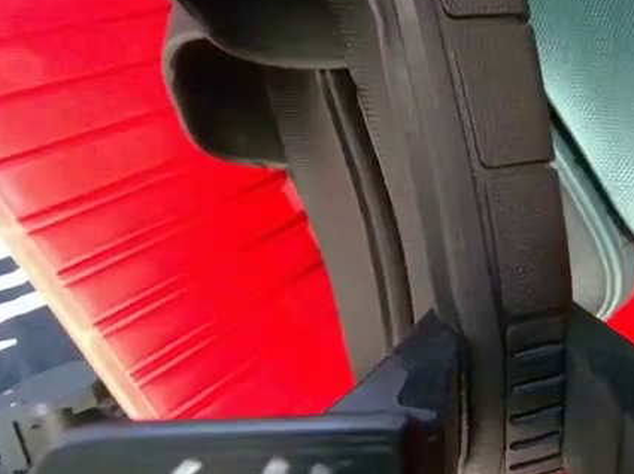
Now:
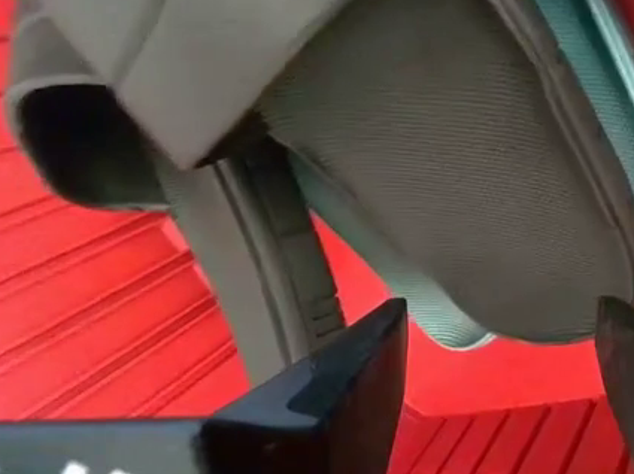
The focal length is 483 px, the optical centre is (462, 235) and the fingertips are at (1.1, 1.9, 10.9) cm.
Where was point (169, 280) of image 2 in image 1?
[281, 241]
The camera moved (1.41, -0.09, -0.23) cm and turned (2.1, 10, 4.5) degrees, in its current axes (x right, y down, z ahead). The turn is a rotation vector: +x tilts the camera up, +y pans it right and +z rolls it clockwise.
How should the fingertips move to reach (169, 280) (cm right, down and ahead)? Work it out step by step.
In image 1: (281, 241)
Lens distortion: small, but there's too little parallax to triangulate reliably
Estimated depth ≈ 29.1 cm
Right of the camera ≈ -17.9 cm
Down from the camera ≈ 2.8 cm
From the fingertips = (right, down, depth) − fingertips = (-17.9, 2.8, 29.1) − (1.1, 1.9, 10.9) = (-19.0, 0.9, 18.2) cm
Between the fingers? no
